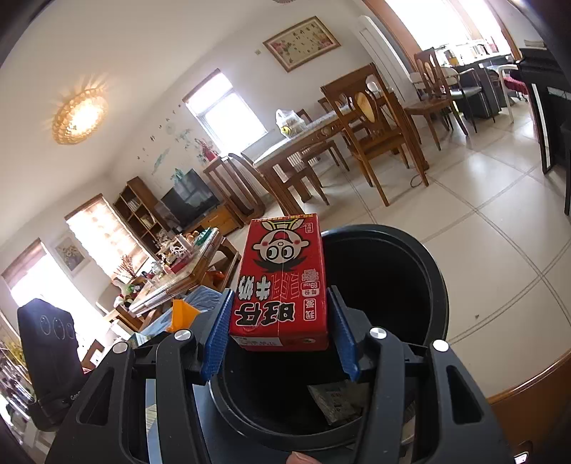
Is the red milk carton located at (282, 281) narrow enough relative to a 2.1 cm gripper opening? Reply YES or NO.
NO
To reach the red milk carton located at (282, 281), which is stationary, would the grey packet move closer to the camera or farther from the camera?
closer
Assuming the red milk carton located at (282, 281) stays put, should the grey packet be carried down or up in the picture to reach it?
up
